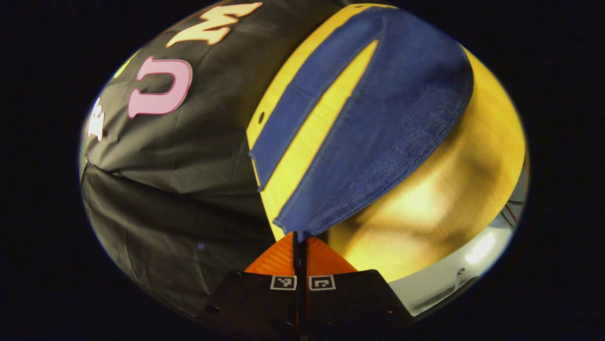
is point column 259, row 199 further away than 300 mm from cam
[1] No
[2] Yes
[2]
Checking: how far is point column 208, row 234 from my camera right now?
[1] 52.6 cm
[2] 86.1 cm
[1]
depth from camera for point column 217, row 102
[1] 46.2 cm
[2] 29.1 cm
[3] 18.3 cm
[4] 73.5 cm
[1]
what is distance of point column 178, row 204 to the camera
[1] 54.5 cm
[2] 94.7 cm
[1]
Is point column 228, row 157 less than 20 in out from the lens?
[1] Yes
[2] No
[2]
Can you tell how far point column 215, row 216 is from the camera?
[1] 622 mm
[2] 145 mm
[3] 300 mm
[1]
